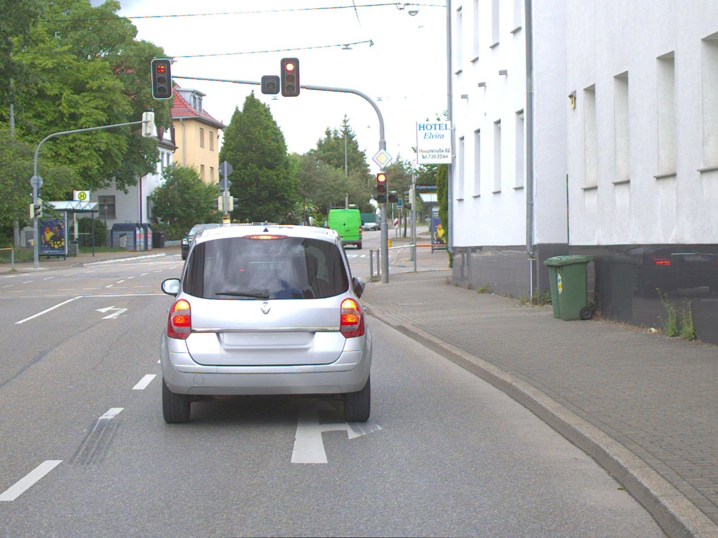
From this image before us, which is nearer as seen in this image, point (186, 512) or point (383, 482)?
point (186, 512)

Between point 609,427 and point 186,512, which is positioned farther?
point 609,427

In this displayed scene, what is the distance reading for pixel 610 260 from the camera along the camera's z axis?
22720mm

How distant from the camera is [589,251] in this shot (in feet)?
78.4

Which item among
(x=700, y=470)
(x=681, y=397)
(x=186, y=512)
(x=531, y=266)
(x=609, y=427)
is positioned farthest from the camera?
(x=531, y=266)

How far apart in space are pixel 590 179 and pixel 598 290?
2067mm

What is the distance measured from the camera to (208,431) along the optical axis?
11885 mm

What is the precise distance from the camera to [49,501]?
871 cm

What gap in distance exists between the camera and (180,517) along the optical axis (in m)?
8.29

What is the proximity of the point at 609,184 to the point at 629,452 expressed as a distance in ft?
44.1

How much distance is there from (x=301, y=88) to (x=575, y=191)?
15378mm

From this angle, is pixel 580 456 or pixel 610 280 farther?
pixel 610 280

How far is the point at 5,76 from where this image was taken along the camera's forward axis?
42460 mm

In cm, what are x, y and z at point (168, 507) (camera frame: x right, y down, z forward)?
(-106, 132, 857)

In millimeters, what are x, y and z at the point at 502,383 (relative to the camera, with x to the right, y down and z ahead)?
(1408, 1115, 15100)

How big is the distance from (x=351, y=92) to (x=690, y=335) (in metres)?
24.0

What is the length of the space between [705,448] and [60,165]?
61513 millimetres

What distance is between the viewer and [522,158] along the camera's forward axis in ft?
97.3

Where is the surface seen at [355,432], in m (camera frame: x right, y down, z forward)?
(-0.03, 1.25, 11.88)

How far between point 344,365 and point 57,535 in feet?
12.9

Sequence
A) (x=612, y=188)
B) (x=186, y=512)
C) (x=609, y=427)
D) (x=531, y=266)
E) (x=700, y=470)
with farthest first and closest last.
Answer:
(x=531, y=266), (x=612, y=188), (x=609, y=427), (x=700, y=470), (x=186, y=512)

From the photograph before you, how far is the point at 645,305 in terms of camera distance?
20.6 m

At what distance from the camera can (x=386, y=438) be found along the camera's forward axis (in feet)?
37.9
